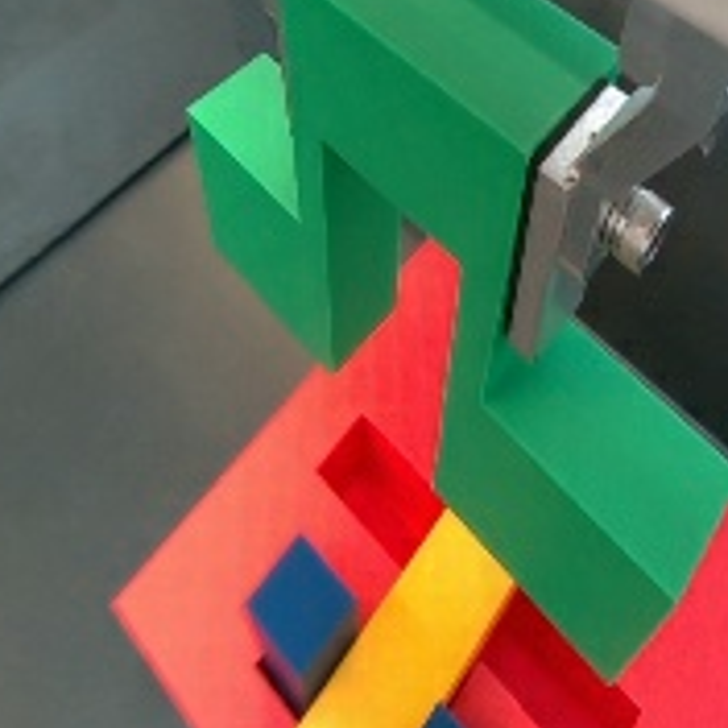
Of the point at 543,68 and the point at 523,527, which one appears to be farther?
the point at 523,527

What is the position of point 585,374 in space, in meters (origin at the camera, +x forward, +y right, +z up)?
(0.152, 0.053, -0.002)

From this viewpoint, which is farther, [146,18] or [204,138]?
[146,18]

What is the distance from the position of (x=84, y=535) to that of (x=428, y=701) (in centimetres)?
21.7

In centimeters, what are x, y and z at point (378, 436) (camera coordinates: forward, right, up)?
(33.7, 0.8, -2.8)

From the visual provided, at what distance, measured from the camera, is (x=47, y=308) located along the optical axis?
17.08 inches

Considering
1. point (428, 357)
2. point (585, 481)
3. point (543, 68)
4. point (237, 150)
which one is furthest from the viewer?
point (428, 357)

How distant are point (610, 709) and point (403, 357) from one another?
163 millimetres

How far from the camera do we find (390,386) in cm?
34.4

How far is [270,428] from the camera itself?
334mm

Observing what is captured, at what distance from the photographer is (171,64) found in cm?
49.2

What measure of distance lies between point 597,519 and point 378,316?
9.1 centimetres

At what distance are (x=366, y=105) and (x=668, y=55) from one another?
0.195ft

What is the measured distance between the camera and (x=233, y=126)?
19.0cm

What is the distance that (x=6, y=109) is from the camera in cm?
43.6

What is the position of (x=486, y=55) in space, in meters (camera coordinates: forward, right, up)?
(0.113, 0.022, 0.041)

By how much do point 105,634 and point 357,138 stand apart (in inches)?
11.27

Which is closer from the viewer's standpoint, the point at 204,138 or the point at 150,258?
the point at 204,138

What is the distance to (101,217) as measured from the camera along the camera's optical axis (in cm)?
46.8

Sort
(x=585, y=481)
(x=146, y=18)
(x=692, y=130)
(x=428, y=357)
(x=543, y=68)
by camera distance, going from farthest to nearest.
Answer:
(x=146, y=18)
(x=428, y=357)
(x=585, y=481)
(x=543, y=68)
(x=692, y=130)

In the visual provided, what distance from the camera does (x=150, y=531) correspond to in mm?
369

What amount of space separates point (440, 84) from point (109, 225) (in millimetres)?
405

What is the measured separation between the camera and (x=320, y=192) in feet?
0.521
